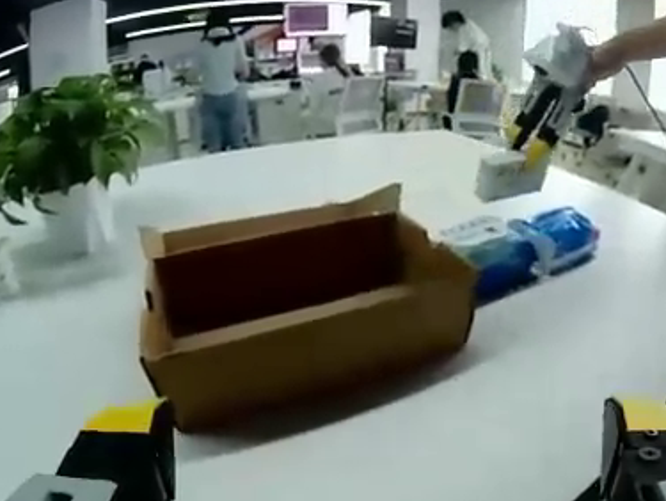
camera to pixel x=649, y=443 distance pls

Maybe 6.0 centimetres.

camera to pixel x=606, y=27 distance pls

Maybe 347.5 centimetres.

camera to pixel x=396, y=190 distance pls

Maybe 45.5 centimetres.

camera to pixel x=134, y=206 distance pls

Maybe 75.8 centimetres.

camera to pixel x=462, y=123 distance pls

Maybe 294.6 centimetres.

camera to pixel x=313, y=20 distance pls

Maybe 311.8 centimetres.

